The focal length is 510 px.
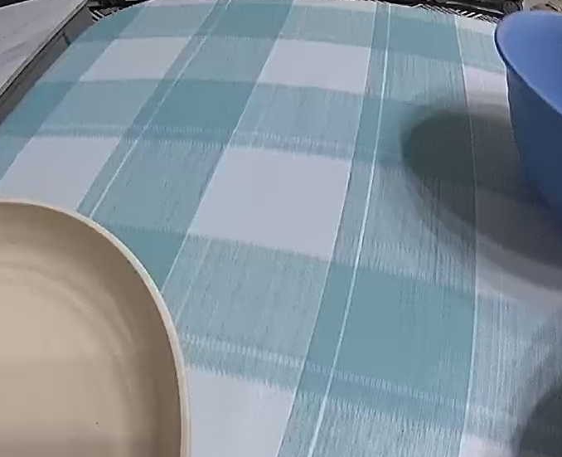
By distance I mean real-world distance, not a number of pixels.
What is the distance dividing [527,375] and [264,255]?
13.9 centimetres

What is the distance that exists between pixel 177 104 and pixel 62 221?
8.13 inches

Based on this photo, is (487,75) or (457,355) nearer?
(457,355)

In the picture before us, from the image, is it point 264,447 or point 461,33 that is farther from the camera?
point 461,33

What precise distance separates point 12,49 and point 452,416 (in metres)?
0.751

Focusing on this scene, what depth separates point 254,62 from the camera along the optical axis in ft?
1.250

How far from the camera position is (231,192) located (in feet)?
0.928

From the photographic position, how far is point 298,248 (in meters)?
0.255

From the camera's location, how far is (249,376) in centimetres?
20.9

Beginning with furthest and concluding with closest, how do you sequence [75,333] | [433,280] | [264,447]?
[433,280] → [264,447] → [75,333]

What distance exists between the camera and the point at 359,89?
351 millimetres

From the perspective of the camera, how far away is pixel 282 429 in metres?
0.192

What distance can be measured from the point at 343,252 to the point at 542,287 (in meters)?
0.107

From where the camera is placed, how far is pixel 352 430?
0.192 m

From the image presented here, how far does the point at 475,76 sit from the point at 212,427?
1.067 feet

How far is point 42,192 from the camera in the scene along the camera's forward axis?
0.971 feet

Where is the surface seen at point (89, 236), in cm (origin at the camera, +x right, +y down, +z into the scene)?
(-6.1, 0.1, 15.6)

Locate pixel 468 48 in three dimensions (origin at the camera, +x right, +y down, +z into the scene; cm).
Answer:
(16.6, -16.1, 40.1)

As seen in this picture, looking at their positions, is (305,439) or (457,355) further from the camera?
(457,355)

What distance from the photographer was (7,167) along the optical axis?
0.318 m

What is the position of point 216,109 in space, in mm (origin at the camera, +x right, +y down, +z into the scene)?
(-40, -82, 340)

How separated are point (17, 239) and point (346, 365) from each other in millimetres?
141

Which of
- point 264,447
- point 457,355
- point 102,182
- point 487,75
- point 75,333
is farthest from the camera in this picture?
point 487,75
